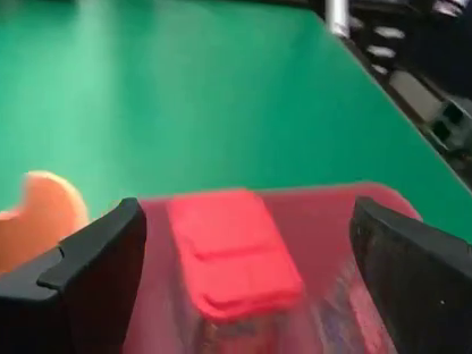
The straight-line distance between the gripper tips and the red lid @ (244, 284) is 6.3 cm.
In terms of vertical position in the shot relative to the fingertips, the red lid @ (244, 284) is further down.
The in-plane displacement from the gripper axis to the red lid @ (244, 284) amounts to 0.3 cm right and 5.3 cm down.
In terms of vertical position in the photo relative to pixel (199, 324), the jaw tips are further up.
